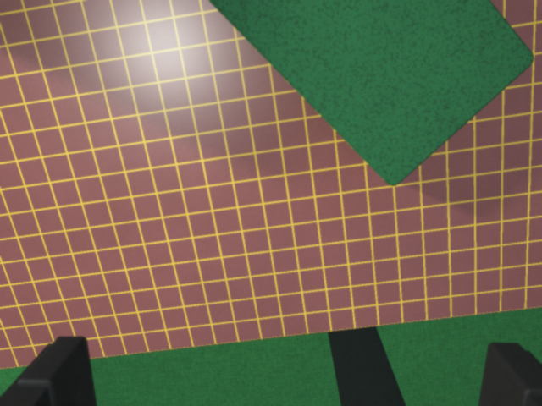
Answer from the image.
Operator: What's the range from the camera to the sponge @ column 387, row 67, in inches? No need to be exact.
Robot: Looks like 6 in.
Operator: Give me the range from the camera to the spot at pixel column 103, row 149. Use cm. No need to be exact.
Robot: Close to 20 cm.
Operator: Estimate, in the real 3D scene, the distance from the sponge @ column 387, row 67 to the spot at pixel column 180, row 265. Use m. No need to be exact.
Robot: The distance is about 0.14 m.
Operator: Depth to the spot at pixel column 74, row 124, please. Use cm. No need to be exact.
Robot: That's 19 cm.
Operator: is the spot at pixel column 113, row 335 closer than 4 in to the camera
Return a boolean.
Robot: false
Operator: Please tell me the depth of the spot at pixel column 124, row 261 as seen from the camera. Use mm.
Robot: Roughly 213 mm from the viewpoint.
